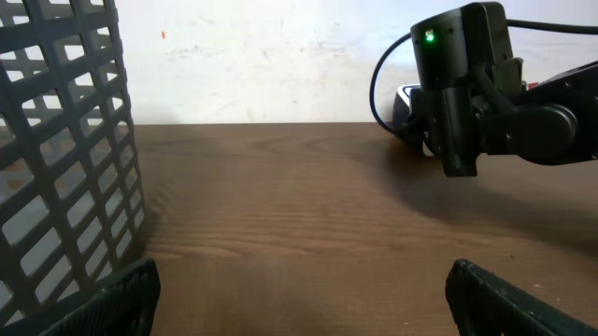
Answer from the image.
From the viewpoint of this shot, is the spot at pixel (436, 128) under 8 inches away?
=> no
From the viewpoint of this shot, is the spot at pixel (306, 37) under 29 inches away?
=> yes
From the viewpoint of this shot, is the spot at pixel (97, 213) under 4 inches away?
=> no
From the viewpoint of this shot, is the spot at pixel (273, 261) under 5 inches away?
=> no
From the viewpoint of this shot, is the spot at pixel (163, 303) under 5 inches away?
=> no
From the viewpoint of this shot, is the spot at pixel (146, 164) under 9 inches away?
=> no
